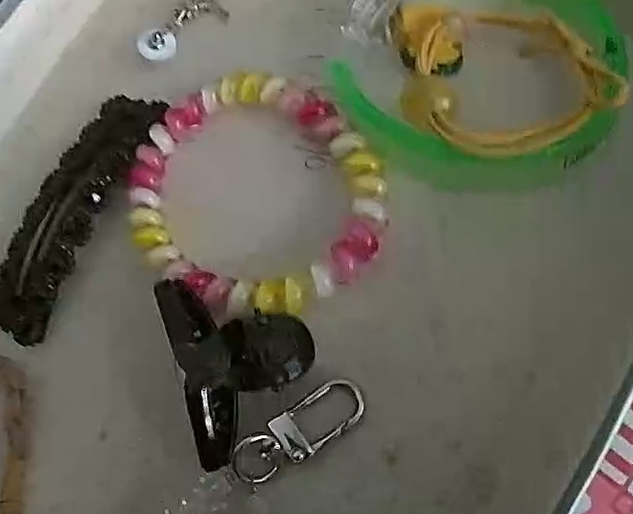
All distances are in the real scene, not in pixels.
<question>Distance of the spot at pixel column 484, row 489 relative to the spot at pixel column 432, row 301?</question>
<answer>Around 4.1 centimetres</answer>
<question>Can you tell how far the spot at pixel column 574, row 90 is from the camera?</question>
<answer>Around 13.4 centimetres</answer>
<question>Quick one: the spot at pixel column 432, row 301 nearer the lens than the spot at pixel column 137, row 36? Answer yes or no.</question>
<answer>Yes</answer>
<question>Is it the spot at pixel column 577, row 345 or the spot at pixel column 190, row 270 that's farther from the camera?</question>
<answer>The spot at pixel column 190, row 270</answer>
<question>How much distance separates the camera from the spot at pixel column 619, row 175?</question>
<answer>Around 12.5 centimetres</answer>
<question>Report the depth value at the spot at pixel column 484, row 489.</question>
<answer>Around 11.0 centimetres</answer>
